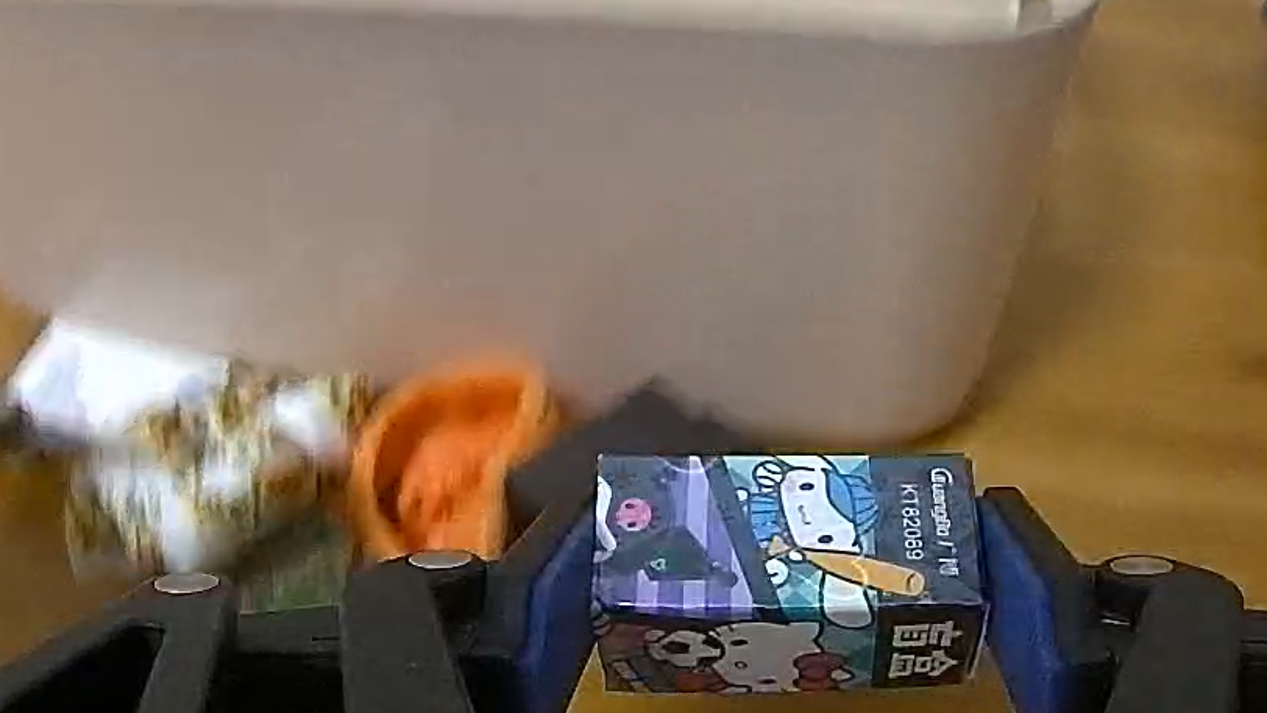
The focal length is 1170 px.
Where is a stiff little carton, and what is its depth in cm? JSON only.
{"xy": [737, 568], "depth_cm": 12.7}
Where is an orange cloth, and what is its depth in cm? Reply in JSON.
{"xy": [432, 456], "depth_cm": 23.8}
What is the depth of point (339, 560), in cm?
20.7
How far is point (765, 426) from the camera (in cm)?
25.2
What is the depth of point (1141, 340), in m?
0.307
